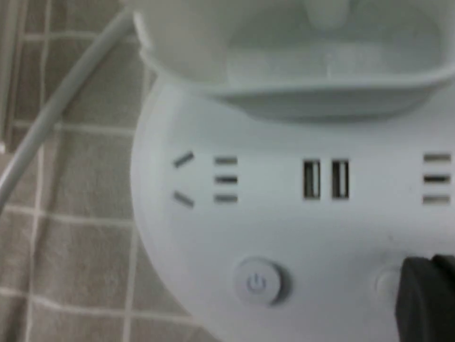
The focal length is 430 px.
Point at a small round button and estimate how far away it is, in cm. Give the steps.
Location: (257, 281)
Edge pixels: (233, 281), (280, 281)
Size in the image = 280 - 233 = 47 px
True size ≈ 1.6 cm
Depth = focal length * true size / size in the image = 430 * 1.6 / 47 = 14.6 cm
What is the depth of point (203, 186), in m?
0.147
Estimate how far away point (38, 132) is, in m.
0.160
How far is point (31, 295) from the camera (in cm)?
16.8
